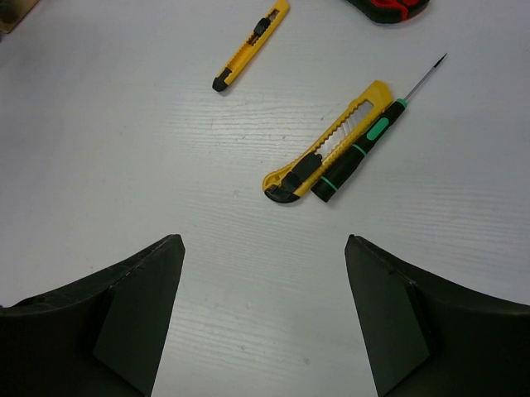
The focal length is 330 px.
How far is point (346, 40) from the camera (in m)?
0.270
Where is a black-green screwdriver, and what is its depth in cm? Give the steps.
Location: (330, 182)
Edge pixels: (318, 196), (443, 56)
Span in pixels = sqrt((443 - 318)^2 + (196 - 56)^2) = 188 px
Real span: about 14.3 cm
Distance = focal length * real span / span in pixels = 330 * 14.3 / 188 = 25.1 cm
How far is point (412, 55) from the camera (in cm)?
25.3
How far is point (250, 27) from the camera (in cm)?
29.9
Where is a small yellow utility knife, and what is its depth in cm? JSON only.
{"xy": [266, 26], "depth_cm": 28.7}
